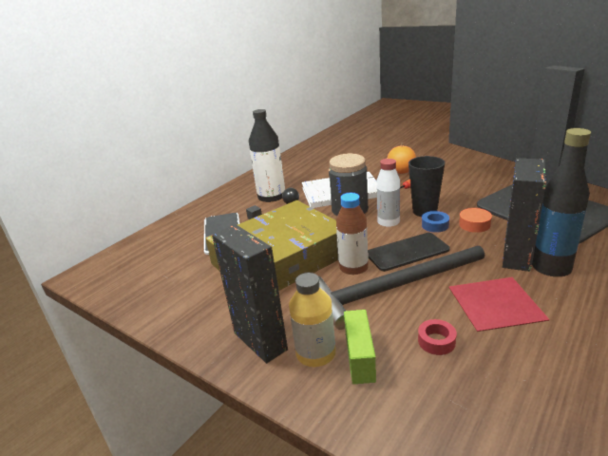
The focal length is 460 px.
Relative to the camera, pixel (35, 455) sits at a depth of 1333 mm.
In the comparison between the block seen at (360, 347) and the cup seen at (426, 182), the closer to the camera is the block.
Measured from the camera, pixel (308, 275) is 594 mm away.
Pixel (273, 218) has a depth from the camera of 882 mm.
